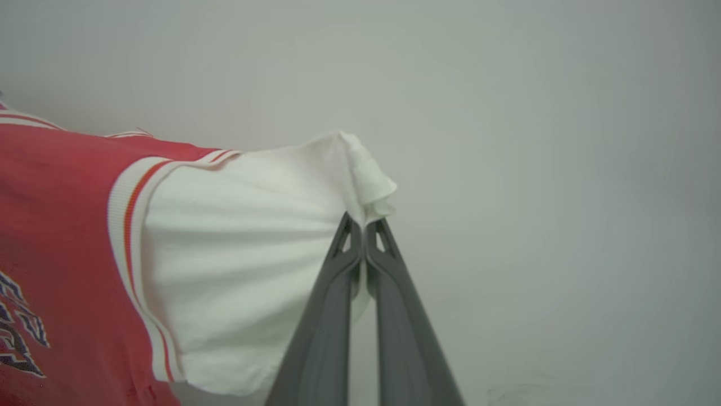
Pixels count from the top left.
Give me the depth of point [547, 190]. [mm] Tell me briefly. Measured from the camera, point [547, 190] is 326 mm away.
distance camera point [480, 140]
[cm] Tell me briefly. The z-distance from the camera to point [480, 140] is 30.8 cm.
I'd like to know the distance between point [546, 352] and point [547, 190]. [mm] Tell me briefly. In the real scene, point [546, 352] and point [547, 190] are separated by 250 mm, point to point.
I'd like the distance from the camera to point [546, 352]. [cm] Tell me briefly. Point [546, 352] appears at a camera distance of 39.3 cm.
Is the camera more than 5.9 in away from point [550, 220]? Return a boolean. true
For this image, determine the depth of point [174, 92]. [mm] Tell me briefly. The camera sees point [174, 92] at a depth of 288 mm.
